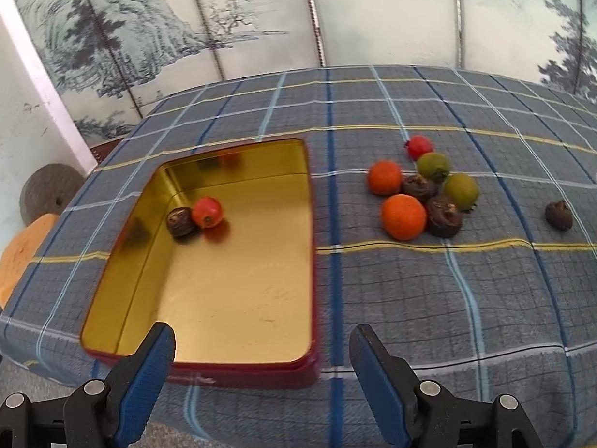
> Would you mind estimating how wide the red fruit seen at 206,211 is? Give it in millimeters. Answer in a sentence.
From the image, the width of the red fruit seen at 206,211 is estimated at 32 mm.
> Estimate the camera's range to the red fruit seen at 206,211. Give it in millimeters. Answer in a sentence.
Measured from the camera, the red fruit seen at 206,211 is 297 mm away.
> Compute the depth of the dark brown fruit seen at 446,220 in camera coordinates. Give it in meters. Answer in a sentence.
The dark brown fruit seen at 446,220 sits 0.221 m from the camera.
